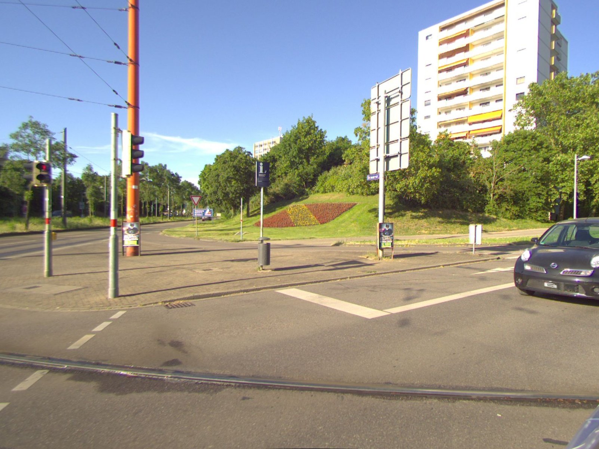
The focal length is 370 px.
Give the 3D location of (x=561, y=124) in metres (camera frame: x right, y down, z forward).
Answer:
(35.94, -13.13, 49.54)

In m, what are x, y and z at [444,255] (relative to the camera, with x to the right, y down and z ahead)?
(5.31, 1.10, 13.43)

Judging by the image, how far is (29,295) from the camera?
771cm

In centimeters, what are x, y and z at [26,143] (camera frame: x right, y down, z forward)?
(-1947, -558, 2717)

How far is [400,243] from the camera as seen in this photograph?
2055 centimetres

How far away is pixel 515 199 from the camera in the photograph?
41247 millimetres

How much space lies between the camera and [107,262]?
12.6 m

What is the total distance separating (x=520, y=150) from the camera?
4429 centimetres

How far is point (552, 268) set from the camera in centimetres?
641

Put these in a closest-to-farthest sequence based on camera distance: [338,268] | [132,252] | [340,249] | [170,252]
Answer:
[338,268]
[132,252]
[170,252]
[340,249]

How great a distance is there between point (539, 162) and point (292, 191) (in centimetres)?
2952

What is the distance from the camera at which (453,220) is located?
114ft

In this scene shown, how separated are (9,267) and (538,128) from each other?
50.4m

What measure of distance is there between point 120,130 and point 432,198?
111 ft

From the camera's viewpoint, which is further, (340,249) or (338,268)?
(340,249)

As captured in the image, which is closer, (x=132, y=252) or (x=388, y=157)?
(x=388, y=157)

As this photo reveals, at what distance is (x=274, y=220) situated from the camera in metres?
37.7

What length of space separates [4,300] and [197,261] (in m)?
5.74

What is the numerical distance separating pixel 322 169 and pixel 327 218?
17145 mm

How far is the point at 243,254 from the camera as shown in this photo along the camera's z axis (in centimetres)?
1458

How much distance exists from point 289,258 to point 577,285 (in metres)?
8.45

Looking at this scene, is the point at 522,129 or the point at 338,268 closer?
the point at 338,268

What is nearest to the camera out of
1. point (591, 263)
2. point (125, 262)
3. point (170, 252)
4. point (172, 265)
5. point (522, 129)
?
point (591, 263)
